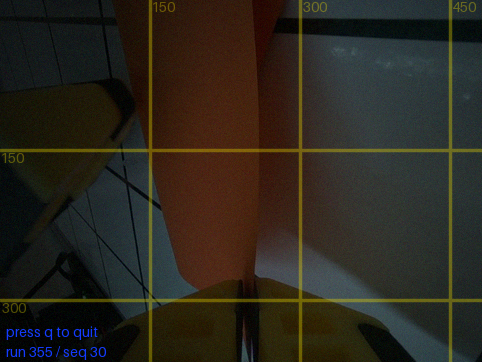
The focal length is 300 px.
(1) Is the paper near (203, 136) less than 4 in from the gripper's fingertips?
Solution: yes
